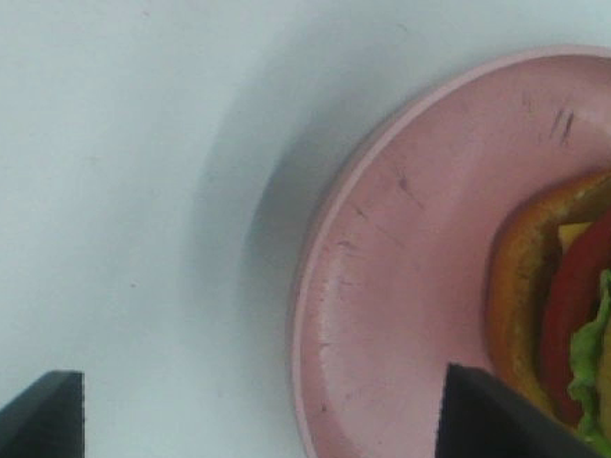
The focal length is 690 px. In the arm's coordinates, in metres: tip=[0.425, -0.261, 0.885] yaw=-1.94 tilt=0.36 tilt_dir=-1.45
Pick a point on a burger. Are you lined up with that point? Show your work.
Burger: pixel (597, 308)
Going straight down, the gripper lands at: (136, 260)
Gap right in the picture: about 0.137 m
Gap up in the picture: about -0.010 m
Picture right, in the arm's axes = (cos(yaw), sin(yaw)) = (cos(-1.94), sin(-1.94)) = (-0.361, -0.933)
Picture up, in the arm's axes = (-sin(yaw), cos(yaw)) = (0.933, -0.361)
Move = gap right * picture right + gap up * picture up = 0.137 * (-0.361, -0.933) + (-0.010) * (0.933, -0.361) = (-0.059, -0.124) m
Target = tip + move = (0.425, -0.261) + (-0.059, -0.124) = (0.366, -0.385) m
Distance to move = sqrt((-0.059)^2 + (-0.124)^2) = 0.137 m
Lined up (within 0.02 m)? 0.137 >= 0.02, so no
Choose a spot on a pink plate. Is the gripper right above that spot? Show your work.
Pink plate: pixel (390, 286)
Going straight down, the gripper lands at: (136, 260)
Gap right in the picture: about 0.096 m
Gap up in the picture: about -0.014 m
Picture right, in the arm's axes = (cos(yaw), sin(yaw)) = (cos(-1.94), sin(-1.94)) = (-0.361, -0.933)
Picture up, in the arm's axes = (-sin(yaw), cos(yaw)) = (0.933, -0.361)
Move = gap right * picture right + gap up * picture up = 0.096 * (-0.361, -0.933) + (-0.014) * (0.933, -0.361) = (-0.048, -0.085) m
Target = tip + move = (0.425, -0.261) + (-0.048, -0.085) = (0.377, -0.346) m
Distance to move = sqrt((-0.048)^2 + (-0.085)^2) = 0.098 m
Lined up (within 0.02 m)? 0.098 >= 0.02, so no
